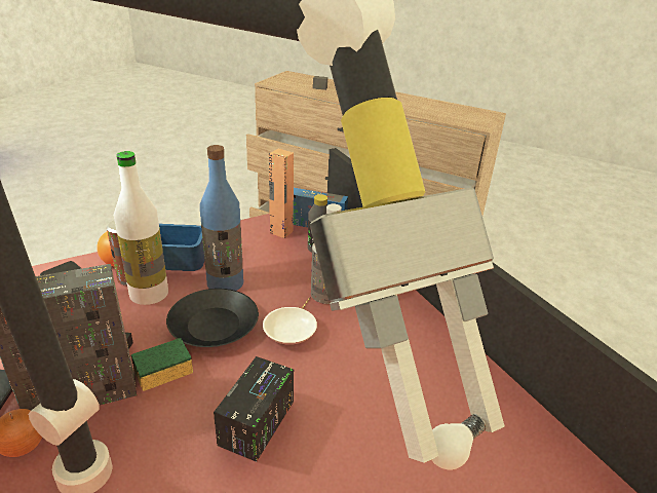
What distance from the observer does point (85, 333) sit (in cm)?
77.4

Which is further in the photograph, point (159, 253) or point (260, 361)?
point (159, 253)

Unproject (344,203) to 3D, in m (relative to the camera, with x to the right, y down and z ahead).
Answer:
(0.038, -0.101, 1.276)

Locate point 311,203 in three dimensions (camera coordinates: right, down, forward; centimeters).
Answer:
(-4.1, -10.3, 130.0)

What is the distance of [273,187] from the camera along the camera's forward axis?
123.4 centimetres

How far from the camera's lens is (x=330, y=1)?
1.222 ft

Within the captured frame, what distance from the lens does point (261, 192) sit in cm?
220.6

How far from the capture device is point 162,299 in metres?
1.079

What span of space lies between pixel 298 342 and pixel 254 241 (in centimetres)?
38.0

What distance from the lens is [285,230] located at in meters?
1.285

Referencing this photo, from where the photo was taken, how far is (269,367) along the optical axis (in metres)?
0.834

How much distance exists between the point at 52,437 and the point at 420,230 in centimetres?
54.5

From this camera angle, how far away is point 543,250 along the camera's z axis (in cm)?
258.9

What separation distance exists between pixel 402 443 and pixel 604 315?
1698 mm

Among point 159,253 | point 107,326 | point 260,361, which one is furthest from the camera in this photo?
point 159,253

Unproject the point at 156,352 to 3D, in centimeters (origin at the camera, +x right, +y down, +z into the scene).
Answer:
(-28.7, 17.7, 90.2)

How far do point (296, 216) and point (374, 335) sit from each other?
38.81 inches

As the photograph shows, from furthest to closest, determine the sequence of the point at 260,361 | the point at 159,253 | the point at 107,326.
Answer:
the point at 159,253 > the point at 260,361 > the point at 107,326

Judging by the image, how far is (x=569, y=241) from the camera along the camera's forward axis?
2664mm

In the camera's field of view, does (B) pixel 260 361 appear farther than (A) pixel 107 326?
Yes

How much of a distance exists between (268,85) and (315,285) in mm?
1137

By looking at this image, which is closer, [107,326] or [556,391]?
[107,326]

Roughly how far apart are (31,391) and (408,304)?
0.679 meters
